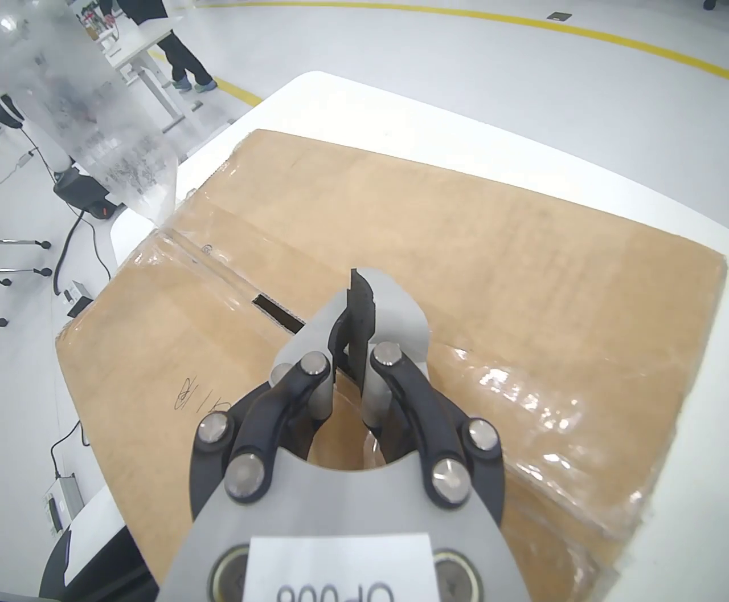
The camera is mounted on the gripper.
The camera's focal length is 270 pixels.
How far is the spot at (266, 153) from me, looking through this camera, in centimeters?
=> It's roughly 21.3 centimeters from the lens.
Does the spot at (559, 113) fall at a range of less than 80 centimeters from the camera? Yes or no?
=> No
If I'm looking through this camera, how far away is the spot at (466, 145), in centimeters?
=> 37.0 centimeters, roughly.
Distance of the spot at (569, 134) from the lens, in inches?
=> About 43.7 inches.
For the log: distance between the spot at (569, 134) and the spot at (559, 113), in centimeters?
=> Roughly 15.3 centimeters in a straight line.
